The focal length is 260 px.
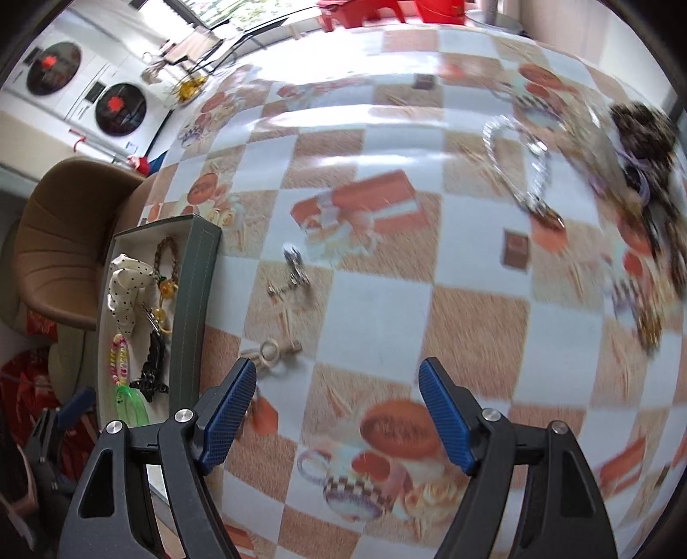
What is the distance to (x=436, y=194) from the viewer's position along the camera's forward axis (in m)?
0.163

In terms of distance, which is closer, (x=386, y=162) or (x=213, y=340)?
(x=386, y=162)

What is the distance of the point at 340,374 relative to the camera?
0.166 m

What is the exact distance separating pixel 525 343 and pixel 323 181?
186mm

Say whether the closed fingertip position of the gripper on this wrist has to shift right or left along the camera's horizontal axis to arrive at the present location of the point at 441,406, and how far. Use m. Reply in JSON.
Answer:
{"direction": "right", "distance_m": 0.037}

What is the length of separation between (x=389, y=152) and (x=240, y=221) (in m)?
0.140

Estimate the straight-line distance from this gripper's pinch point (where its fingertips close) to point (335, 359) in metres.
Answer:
0.040

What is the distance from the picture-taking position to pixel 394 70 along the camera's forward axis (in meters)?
0.189

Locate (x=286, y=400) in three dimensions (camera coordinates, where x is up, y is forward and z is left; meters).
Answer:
(-0.076, 0.175, 0.036)

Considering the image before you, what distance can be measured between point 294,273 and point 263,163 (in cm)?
12.2

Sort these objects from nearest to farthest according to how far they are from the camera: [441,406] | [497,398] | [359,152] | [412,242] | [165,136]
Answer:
[441,406]
[497,398]
[412,242]
[359,152]
[165,136]

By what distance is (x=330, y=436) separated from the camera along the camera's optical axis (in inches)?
6.30

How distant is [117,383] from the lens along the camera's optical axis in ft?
0.817

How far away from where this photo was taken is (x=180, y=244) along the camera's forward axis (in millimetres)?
238

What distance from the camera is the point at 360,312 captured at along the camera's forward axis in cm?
16.9

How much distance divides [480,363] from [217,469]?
0.773ft

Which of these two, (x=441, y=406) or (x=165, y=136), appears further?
(x=165, y=136)

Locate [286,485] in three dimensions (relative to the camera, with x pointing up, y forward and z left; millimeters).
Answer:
(-149, 163, 39)

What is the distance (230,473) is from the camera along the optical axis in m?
0.181

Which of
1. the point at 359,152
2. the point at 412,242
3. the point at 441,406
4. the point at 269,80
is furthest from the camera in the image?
the point at 269,80

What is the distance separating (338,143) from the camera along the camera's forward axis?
0.650ft

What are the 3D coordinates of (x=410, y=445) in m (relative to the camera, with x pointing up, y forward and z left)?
(-0.095, 0.142, -0.046)

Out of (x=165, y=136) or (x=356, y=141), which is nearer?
(x=356, y=141)

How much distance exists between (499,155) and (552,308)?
0.380 feet

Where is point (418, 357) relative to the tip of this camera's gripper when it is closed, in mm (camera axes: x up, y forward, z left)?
(-2, 22, -49)

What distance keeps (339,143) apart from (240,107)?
17.9cm

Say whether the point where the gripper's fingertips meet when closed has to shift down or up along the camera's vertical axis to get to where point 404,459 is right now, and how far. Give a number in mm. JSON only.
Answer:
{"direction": "down", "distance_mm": 69}
